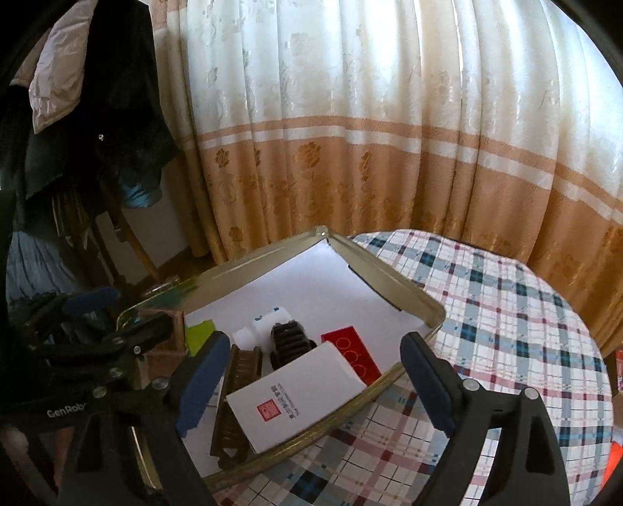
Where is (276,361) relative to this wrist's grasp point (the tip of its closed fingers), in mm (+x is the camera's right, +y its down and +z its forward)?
(-31, 37, 49)

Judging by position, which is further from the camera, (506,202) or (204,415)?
(506,202)

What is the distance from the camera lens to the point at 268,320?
0.672 ft

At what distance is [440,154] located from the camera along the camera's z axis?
1.414 ft

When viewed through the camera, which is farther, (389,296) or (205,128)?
(205,128)

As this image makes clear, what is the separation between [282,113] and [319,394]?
0.670 meters

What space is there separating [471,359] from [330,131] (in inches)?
25.38

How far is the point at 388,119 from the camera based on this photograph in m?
0.486

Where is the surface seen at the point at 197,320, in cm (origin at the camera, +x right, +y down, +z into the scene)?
(-13.4, 6.0, 24.8)

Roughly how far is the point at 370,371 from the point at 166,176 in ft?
4.247

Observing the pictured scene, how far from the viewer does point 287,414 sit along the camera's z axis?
0.117 m

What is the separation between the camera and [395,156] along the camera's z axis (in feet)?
1.689

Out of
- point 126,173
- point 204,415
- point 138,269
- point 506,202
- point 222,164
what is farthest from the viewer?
point 138,269

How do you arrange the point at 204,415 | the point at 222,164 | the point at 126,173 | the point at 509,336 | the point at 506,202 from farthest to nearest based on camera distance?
the point at 222,164 > the point at 126,173 > the point at 506,202 > the point at 509,336 > the point at 204,415

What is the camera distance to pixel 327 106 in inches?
21.92

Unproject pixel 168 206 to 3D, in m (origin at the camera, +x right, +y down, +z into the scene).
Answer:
(-0.814, -0.345, 1.124)

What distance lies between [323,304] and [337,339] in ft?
0.232

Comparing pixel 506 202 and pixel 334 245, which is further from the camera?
pixel 506 202

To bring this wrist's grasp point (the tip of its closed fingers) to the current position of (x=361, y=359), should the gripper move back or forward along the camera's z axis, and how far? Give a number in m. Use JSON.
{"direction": "forward", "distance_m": 0.045}

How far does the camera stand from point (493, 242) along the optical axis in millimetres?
439

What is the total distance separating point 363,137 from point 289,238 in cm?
36.5

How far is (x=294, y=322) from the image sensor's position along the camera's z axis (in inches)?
7.28

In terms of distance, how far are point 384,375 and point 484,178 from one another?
1.542 ft

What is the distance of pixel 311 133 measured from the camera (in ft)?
1.948

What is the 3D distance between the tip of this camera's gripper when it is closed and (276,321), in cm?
8.4

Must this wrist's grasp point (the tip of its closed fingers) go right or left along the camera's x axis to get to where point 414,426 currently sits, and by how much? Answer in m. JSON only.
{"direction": "right", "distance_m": 0.085}

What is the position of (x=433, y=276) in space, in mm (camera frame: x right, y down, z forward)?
(165, 11, 302)
